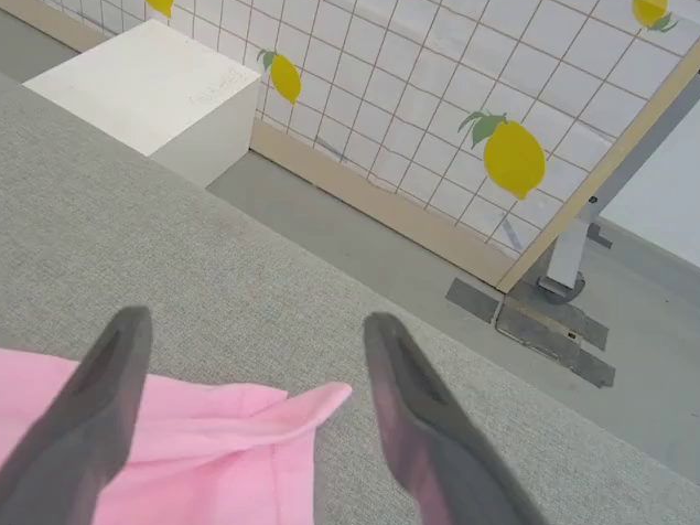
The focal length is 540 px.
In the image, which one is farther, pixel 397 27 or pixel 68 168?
pixel 397 27

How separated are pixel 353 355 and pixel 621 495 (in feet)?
0.47

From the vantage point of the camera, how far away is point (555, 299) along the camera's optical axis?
881mm

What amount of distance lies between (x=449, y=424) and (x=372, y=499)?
17.3cm

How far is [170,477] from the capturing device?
0.664ft

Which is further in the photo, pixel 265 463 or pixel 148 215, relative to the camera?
pixel 148 215

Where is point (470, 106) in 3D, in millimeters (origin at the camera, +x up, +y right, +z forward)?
(195, 147, 729)

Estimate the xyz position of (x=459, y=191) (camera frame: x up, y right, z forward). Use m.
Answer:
(0.099, 0.149, 0.810)

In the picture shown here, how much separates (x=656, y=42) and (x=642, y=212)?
373 millimetres

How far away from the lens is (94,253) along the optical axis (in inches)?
10.75

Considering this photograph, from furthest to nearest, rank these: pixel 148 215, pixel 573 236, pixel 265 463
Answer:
pixel 573 236 > pixel 148 215 > pixel 265 463

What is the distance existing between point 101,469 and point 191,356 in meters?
0.18

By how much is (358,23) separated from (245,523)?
2.163 ft

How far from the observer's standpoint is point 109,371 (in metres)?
0.09

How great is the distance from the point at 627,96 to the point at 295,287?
50.8 centimetres

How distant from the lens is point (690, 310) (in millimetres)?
962

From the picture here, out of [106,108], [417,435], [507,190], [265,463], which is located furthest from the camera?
[507,190]

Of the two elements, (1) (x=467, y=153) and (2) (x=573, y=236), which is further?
(2) (x=573, y=236)

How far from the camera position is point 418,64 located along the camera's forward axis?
723 mm

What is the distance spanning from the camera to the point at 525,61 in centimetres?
67.0

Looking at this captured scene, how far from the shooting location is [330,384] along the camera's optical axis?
0.812ft

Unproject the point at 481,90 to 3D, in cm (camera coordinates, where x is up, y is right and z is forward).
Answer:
(20.8, 15.6, 71.1)

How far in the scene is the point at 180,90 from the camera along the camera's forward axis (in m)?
0.75
